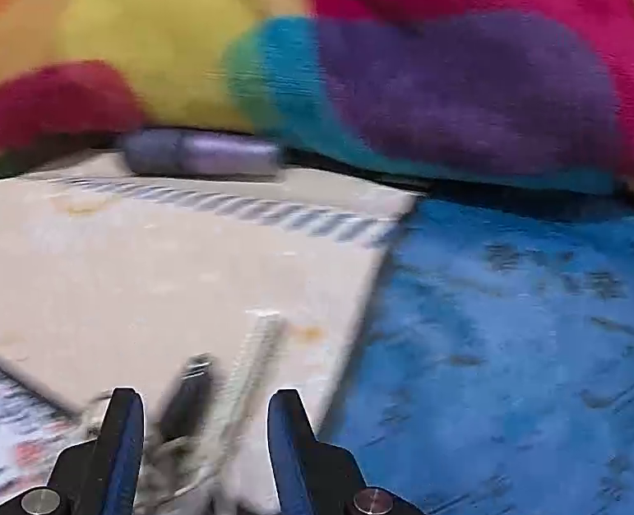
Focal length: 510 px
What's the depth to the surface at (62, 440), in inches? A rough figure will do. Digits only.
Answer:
7
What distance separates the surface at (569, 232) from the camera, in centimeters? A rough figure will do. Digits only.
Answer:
18
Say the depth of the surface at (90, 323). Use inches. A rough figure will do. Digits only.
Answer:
8
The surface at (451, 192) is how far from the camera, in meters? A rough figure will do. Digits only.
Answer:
0.21
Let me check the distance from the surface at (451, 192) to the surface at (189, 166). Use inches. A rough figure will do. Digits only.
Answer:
5
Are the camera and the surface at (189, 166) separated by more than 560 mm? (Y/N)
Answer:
N
